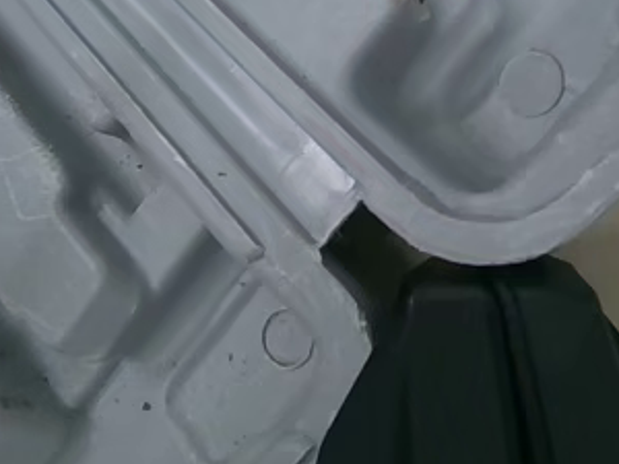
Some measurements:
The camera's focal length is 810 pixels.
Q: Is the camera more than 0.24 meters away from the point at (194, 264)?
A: nope
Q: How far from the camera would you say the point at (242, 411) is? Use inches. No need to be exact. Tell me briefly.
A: In this image, the depth of the point at (242, 411) is roughly 4 inches.
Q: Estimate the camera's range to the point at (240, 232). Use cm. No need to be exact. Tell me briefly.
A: The point at (240, 232) sits 9 centimeters from the camera.
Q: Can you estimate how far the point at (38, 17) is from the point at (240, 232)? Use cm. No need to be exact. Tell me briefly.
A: Measured point to point, the point at (240, 232) and the point at (38, 17) are 5 centimeters apart.
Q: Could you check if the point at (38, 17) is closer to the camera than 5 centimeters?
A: nope
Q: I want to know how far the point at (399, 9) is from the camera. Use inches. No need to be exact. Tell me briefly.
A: The range from the camera to the point at (399, 9) is 4 inches.
